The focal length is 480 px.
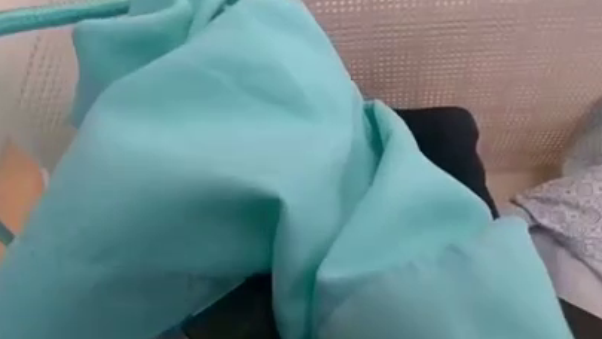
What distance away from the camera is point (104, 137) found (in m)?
0.092

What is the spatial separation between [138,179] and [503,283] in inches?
2.50

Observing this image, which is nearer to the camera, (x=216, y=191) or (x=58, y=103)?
(x=216, y=191)

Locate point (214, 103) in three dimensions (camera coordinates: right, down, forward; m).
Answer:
(-0.017, -0.013, 0.097)

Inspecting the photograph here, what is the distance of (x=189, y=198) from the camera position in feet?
0.288

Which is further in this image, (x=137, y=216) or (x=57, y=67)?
(x=57, y=67)

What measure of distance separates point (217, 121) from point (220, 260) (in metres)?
0.027

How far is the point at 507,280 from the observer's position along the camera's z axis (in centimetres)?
6.7

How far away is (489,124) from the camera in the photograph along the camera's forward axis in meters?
0.335

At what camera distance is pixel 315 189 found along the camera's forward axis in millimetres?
88

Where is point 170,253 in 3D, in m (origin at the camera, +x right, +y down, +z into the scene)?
(-0.025, 0.016, 0.093)

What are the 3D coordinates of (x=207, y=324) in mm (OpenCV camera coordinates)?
(-15, 25, 75)

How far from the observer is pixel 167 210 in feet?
0.291

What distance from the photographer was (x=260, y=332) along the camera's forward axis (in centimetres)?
8.1

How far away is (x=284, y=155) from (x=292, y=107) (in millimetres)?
12

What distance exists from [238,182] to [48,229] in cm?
3.8

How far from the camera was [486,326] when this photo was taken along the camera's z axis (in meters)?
0.063

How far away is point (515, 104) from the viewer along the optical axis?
0.321m

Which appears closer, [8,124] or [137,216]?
[137,216]
